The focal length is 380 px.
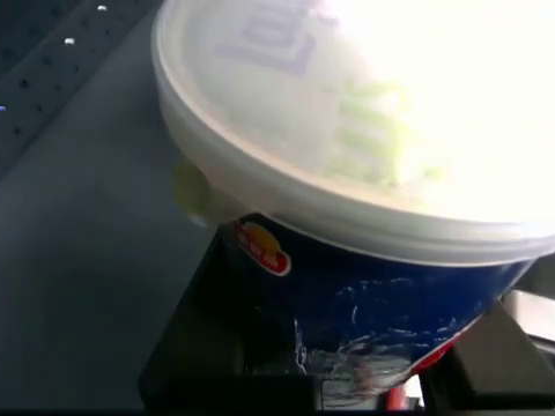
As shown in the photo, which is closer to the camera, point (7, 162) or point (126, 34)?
point (7, 162)

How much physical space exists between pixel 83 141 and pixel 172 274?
13.4 cm

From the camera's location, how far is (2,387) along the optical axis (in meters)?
0.209

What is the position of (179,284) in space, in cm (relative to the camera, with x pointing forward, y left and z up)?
(24.3, 6.1, -4.9)

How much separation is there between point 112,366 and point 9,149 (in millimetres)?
171

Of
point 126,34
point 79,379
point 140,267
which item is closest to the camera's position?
point 79,379

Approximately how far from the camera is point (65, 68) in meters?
0.308

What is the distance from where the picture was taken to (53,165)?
0.284 m

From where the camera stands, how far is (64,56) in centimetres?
30.4

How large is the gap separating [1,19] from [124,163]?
0.363 feet

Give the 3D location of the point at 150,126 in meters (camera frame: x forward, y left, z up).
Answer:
(0.311, 0.101, 0.065)

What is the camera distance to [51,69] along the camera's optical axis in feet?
0.966

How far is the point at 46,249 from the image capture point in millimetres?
251

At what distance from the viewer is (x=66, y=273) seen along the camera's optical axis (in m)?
0.244

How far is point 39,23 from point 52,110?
0.061 m

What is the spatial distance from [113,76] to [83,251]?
0.553 ft

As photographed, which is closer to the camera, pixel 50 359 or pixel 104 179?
pixel 50 359

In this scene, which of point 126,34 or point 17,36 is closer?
point 17,36

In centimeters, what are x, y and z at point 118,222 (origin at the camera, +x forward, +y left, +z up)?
(26.4, 10.8, -1.0)

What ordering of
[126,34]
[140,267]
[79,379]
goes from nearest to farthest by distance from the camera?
[79,379]
[140,267]
[126,34]

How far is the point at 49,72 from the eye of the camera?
0.294m

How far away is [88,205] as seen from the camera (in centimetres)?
26.9

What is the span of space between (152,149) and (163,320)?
13.4 cm
